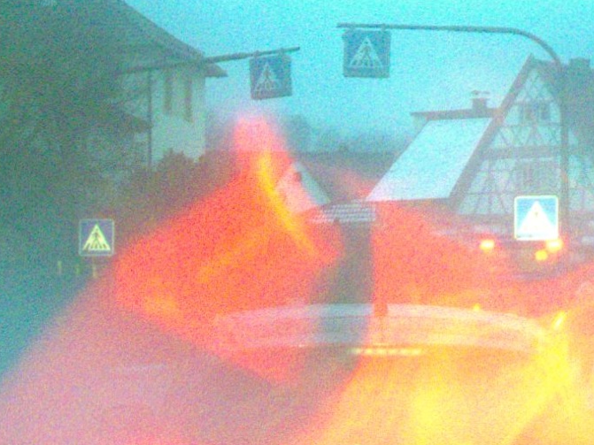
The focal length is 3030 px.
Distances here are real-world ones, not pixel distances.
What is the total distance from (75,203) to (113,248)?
1198mm

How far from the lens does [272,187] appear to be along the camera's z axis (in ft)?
237

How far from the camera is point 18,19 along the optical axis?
3817cm

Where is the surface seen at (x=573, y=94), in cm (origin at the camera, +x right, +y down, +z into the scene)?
(483, -223, 5299)

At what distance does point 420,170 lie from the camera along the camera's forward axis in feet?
174

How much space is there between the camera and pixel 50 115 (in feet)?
176

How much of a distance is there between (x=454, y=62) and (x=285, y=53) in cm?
830

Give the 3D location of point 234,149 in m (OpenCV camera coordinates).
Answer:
(-1.48, -1.71, 72.11)

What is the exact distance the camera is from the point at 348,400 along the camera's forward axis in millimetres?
8660

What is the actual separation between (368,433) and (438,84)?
44.7 metres

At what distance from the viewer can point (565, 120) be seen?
174ft

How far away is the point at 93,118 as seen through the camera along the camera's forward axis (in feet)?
205

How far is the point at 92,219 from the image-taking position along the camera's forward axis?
62.5 m

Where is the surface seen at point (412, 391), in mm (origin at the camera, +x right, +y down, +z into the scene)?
(329, 481, 8680)

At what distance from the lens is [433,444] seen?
28.2 ft
